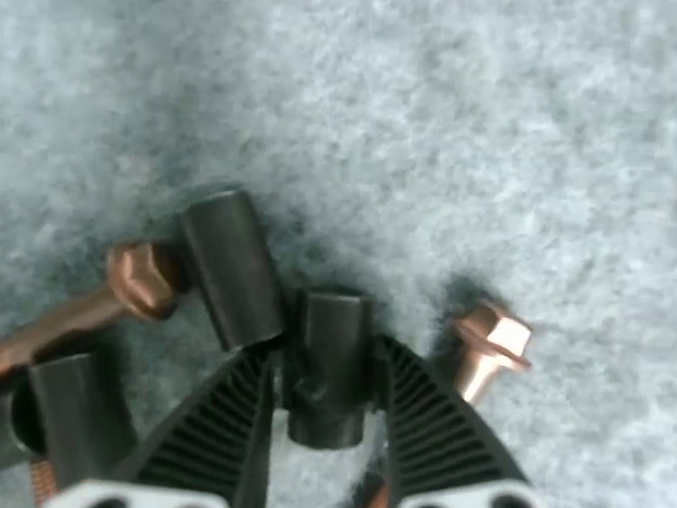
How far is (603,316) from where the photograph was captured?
0.372 feet

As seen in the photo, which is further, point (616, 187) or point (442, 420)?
point (616, 187)

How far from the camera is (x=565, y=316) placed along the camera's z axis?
0.375 ft

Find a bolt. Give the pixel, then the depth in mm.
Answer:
[140, 283], 109 mm

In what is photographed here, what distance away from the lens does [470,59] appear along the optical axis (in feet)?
0.374

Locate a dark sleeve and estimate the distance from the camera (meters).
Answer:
(328, 319), 0.103 meters

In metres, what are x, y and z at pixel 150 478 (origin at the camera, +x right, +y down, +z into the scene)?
(-0.030, 0.035, 0.079)

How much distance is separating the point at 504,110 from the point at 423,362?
0.061 meters

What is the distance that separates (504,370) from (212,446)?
6.8 cm

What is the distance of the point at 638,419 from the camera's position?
11.4 cm

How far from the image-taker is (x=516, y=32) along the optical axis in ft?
0.370

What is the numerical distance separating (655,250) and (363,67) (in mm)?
80

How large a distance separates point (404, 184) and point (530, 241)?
1.28 inches

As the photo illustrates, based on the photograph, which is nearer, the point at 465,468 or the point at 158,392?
the point at 465,468

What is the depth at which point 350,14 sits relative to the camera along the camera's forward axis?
11.6 cm

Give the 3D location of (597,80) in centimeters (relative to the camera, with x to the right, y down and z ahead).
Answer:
(6.0, -4.0, 11.2)

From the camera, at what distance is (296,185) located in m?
0.118

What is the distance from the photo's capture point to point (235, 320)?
0.107 m
